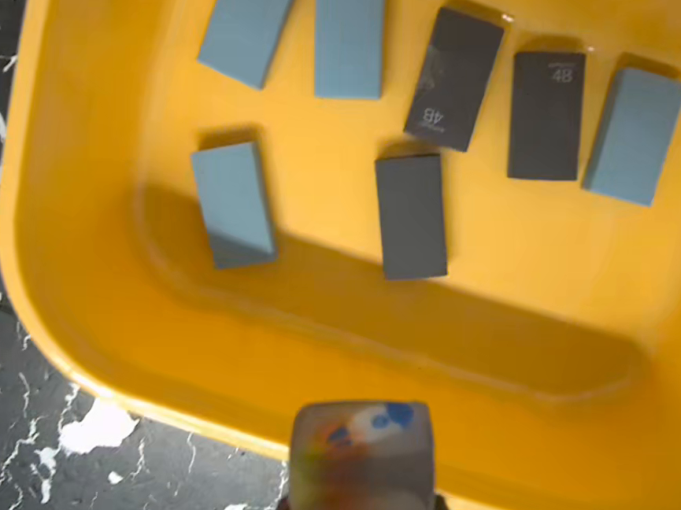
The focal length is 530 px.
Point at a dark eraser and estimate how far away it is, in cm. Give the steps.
Position in the image: (549, 72)
Endpoints: (510, 113), (581, 117)
Size in the image = sqrt((581 - 510)**2 + (117 - 113)**2) = 71 px
Physical size ~ 2.6 cm
Depth = focal length * physical size / size in the image = 530 * 2.6 / 71 = 19.4 cm
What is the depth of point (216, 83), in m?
0.20
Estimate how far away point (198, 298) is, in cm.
20.5
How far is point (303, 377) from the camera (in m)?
0.19
